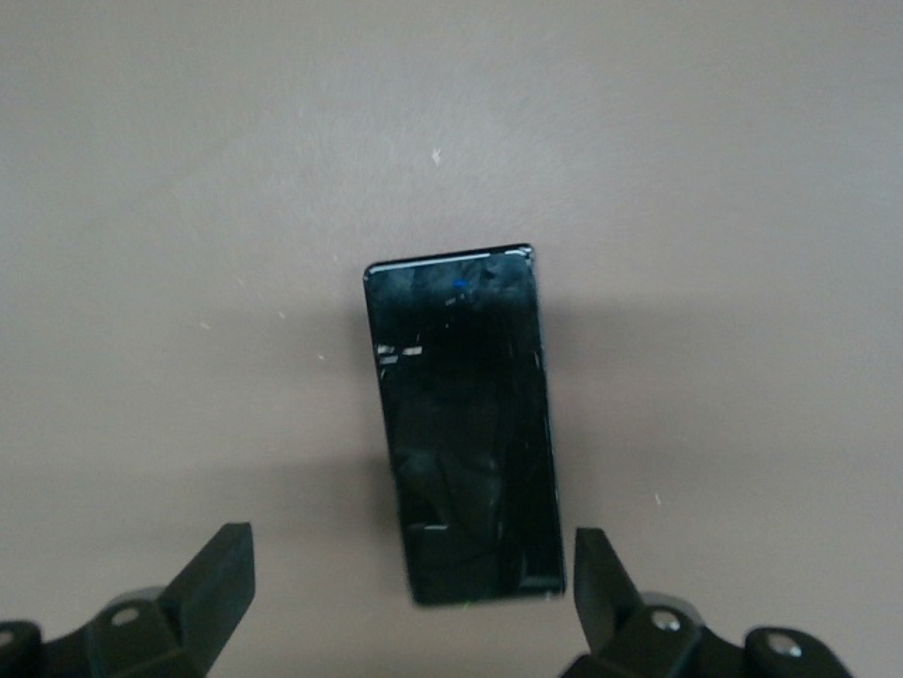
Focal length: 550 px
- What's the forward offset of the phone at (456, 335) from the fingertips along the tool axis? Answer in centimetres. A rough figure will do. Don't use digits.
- six centimetres
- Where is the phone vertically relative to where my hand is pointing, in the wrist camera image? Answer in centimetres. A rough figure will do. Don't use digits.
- up by six centimetres
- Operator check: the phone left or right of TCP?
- right
